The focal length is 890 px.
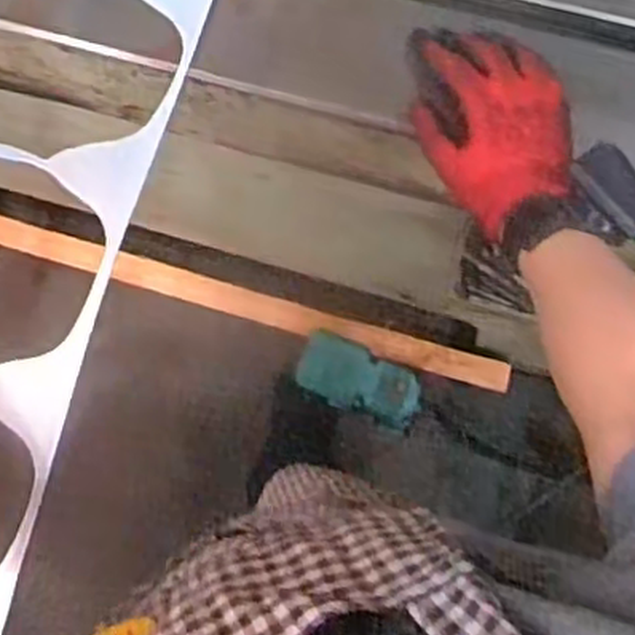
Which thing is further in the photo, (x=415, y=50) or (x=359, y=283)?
(x=359, y=283)

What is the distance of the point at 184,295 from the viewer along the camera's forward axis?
1.44m

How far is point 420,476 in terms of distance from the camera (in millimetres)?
1504

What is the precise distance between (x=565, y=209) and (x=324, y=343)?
0.81 metres

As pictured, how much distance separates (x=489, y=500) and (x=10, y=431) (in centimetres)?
113.1

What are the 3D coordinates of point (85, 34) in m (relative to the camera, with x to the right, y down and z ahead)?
(-0.176, -0.214, 0.646)

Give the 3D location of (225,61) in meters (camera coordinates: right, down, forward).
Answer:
(-0.071, -0.198, 0.670)

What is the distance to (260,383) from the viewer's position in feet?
4.75

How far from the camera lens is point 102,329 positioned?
140.4 centimetres

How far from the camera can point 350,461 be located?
56.71 inches

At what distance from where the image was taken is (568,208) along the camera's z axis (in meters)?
0.60

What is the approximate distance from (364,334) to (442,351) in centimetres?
12.6

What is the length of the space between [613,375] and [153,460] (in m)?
1.01

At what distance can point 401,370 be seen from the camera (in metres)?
1.40

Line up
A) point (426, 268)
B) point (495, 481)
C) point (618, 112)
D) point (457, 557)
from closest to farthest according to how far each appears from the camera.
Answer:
1. point (457, 557)
2. point (618, 112)
3. point (426, 268)
4. point (495, 481)

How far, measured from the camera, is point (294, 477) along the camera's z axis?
961 millimetres

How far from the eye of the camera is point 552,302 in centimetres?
54.7

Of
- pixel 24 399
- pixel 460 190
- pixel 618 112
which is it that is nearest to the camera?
pixel 24 399

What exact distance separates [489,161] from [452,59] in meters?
0.08

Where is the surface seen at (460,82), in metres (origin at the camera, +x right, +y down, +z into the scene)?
(0.100, -0.166, 0.622)

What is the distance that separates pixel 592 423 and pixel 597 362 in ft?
0.11

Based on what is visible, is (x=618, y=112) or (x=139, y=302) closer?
(x=618, y=112)

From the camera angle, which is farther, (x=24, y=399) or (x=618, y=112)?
(x=618, y=112)
